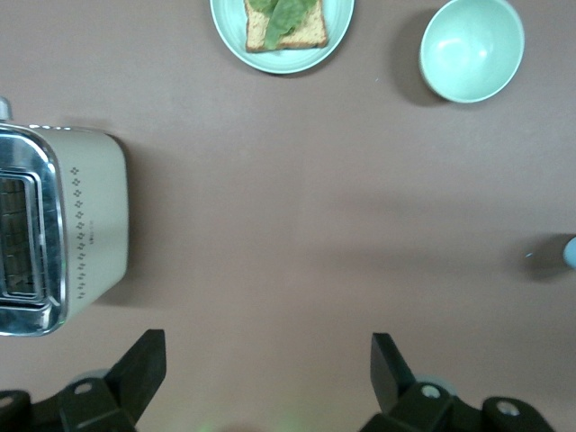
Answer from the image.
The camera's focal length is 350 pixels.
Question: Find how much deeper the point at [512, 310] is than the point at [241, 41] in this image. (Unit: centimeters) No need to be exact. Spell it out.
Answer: nine centimetres

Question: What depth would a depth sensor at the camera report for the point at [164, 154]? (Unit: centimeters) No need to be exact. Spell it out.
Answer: fifty-five centimetres

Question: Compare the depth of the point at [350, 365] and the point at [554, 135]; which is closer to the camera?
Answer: the point at [554, 135]

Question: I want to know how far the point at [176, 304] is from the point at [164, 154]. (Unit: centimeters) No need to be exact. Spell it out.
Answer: twenty-six centimetres

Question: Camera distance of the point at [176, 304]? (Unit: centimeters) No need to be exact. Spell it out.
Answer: sixty centimetres

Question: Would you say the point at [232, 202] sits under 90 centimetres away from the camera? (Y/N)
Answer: Y

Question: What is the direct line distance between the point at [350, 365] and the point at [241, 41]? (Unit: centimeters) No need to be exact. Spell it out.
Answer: fifty-six centimetres

